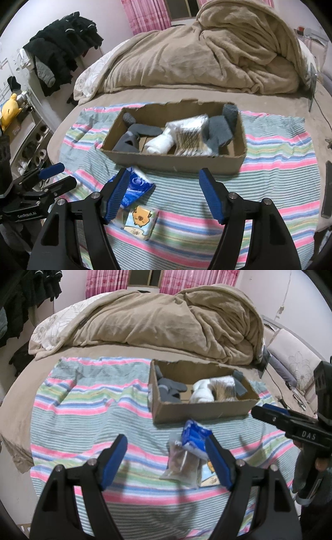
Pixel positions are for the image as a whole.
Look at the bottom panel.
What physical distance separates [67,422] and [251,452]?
0.42 meters

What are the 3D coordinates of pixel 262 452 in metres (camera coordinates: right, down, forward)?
(0.238, 0.116, 0.226)

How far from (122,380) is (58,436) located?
208 millimetres

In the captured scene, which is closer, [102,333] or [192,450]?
[192,450]

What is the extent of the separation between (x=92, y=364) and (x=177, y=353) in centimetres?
33.5

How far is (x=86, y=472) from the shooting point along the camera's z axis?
0.06m

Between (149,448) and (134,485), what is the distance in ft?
0.25

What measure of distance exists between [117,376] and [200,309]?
18.86 inches

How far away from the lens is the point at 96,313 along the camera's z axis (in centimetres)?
39.2

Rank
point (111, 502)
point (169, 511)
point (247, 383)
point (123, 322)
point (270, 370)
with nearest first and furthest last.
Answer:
point (111, 502) → point (169, 511) → point (247, 383) → point (123, 322) → point (270, 370)

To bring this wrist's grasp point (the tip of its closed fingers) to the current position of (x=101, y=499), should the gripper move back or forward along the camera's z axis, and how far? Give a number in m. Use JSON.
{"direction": "back", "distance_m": 0.086}

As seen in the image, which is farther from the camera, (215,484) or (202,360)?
(202,360)

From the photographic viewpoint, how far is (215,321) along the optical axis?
442mm

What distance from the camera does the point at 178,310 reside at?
0.45 metres

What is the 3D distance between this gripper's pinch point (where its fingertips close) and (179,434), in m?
0.10

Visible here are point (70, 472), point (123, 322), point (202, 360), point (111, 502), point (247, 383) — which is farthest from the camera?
point (202, 360)

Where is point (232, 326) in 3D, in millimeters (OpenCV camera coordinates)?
(307, -358, 441)

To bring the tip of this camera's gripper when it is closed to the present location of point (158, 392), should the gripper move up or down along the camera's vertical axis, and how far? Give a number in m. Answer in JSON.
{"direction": "up", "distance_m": 0.053}

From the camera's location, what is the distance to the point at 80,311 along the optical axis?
0.37 metres

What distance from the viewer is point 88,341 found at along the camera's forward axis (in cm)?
40.7

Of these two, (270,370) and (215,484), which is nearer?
(215,484)

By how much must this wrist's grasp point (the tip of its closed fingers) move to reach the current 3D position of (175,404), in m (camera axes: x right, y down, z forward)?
(0.016, -0.034, 0.065)

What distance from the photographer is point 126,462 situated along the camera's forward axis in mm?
156

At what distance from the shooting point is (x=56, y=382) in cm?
22.2

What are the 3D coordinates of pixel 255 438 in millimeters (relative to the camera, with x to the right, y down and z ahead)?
(232, 88, 259)

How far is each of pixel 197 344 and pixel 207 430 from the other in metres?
0.39

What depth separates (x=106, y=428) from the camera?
0.18m
